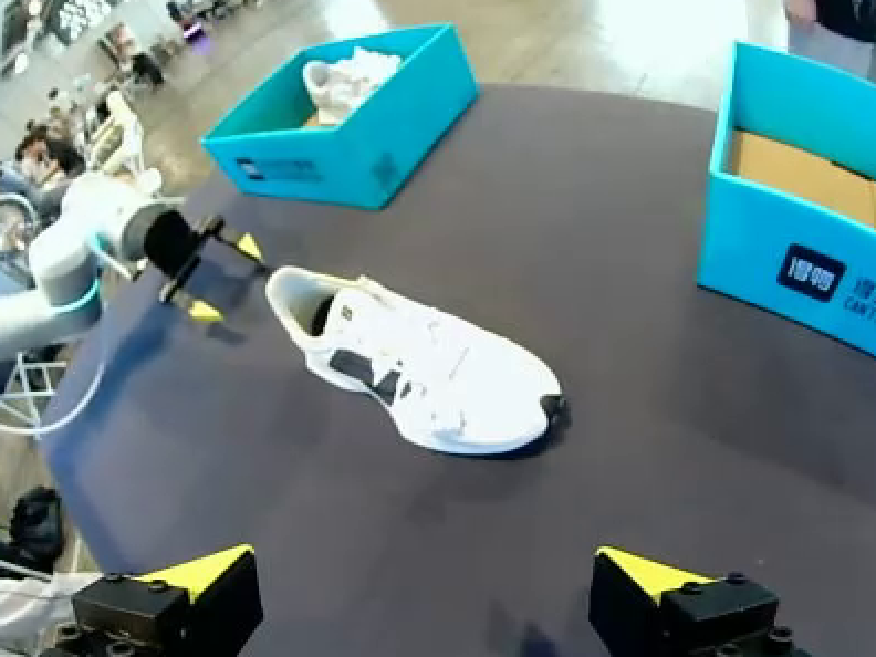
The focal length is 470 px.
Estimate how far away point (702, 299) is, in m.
0.39
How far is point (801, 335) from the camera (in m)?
0.33
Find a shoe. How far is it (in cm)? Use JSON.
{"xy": [419, 363], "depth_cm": 37.9}
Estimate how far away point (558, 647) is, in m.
0.31
